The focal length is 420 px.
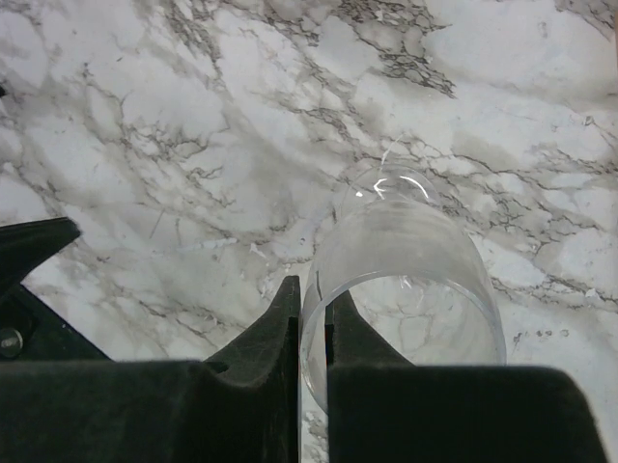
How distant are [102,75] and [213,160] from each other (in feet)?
0.455

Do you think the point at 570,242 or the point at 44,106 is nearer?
the point at 570,242

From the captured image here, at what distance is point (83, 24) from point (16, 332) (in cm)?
30.8

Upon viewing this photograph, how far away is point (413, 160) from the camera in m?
0.339

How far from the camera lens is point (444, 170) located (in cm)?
33.4

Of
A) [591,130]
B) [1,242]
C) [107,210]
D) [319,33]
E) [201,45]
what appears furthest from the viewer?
[107,210]

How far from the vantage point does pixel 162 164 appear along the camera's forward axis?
1.291 feet

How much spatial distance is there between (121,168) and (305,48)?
204 millimetres

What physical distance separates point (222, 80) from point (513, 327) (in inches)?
12.75

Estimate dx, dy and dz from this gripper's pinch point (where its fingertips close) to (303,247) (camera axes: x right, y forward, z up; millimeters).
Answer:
(-8, 215, 6)

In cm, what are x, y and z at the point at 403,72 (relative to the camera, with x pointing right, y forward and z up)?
(7.7, 33.9, 13.0)

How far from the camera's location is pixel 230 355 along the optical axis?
0.270ft

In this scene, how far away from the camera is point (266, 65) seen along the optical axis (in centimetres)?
36.6

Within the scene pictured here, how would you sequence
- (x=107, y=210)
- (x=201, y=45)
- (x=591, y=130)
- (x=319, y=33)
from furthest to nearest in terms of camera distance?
(x=107, y=210) → (x=201, y=45) → (x=319, y=33) → (x=591, y=130)

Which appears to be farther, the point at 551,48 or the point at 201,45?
the point at 201,45

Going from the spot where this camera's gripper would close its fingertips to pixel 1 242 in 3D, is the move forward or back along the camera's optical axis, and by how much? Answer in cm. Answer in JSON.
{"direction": "forward", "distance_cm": 3.4}

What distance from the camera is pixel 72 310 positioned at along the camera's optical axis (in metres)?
0.424

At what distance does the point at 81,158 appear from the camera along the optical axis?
0.414 metres

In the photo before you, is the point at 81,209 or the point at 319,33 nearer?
the point at 319,33

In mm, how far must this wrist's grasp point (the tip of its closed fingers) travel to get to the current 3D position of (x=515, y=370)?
117

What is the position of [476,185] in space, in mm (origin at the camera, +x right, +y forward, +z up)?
(135, 328, 37)

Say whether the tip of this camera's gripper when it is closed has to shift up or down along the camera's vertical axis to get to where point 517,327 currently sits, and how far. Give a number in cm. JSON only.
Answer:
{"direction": "down", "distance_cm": 5.7}

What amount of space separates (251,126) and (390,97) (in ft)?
0.401

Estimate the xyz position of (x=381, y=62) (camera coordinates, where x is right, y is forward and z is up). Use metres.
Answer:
(0.061, 0.342, 0.140)

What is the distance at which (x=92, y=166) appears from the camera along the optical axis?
411 mm

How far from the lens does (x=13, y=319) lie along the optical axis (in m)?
0.434
